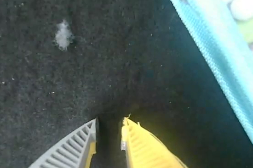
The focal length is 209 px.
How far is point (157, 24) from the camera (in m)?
0.106
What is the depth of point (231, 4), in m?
0.090
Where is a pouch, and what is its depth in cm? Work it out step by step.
Position in the image: (221, 63)
Edge pixels: (213, 75), (252, 53)
Apparent size = √((252 - 213)² + (75 - 53)²) = 45 px
True size ≈ 2.2 cm
Depth = focal length · true size / apparent size = 209 · 2.2 / 45 = 10.2 cm
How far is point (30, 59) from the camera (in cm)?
10.9
